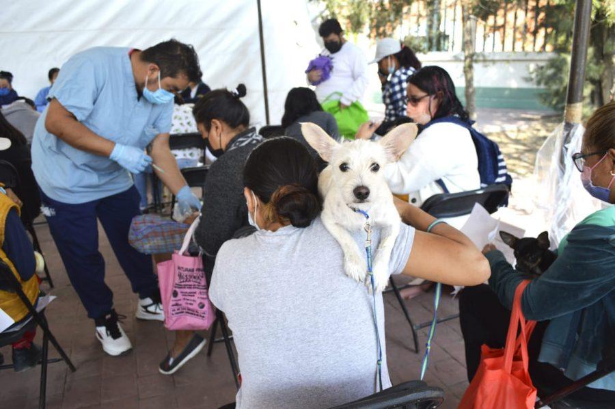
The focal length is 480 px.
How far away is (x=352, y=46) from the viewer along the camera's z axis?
5.60 meters

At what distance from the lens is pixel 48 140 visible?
2746 mm

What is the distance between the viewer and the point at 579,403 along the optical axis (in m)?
1.61

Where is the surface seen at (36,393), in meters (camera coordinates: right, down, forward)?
(-1.53, 1.06, 2.72)

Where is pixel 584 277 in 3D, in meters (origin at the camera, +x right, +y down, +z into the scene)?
(0.83, 0.22, 1.45)

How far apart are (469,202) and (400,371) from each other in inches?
41.3

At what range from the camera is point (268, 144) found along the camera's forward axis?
1.36m

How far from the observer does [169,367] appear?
2844mm

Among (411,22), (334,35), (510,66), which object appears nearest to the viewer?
(334,35)

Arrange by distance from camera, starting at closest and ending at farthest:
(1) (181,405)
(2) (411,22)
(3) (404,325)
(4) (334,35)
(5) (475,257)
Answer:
1. (5) (475,257)
2. (1) (181,405)
3. (3) (404,325)
4. (4) (334,35)
5. (2) (411,22)

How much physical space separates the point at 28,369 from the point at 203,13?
4.50 m

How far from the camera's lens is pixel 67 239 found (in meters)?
2.85

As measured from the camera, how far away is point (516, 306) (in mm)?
1668

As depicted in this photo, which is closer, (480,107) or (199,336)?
(199,336)

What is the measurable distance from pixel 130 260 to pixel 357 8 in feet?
30.3

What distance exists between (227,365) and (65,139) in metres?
1.59

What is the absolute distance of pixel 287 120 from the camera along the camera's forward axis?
13.5 ft

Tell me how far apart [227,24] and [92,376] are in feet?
14.9

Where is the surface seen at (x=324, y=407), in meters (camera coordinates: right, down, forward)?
(0.05, 0.55, 1.30)

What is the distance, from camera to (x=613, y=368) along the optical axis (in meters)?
1.39

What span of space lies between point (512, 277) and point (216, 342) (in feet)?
6.55

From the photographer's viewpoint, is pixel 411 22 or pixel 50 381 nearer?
pixel 50 381

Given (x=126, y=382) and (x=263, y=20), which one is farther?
(x=263, y=20)
